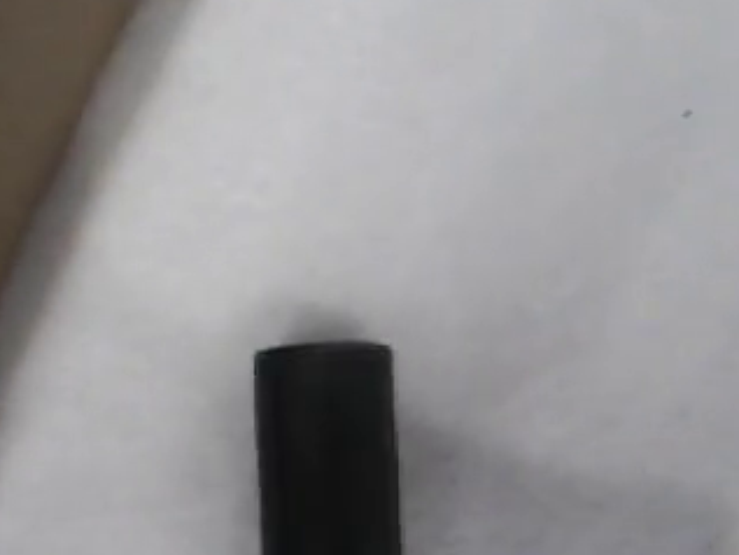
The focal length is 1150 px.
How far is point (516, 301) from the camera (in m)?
0.158
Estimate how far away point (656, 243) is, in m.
0.159
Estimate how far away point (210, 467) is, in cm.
15.4
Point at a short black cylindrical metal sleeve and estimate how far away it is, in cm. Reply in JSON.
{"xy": [322, 397], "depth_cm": 14.0}
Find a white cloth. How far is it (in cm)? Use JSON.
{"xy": [674, 176], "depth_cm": 16.0}
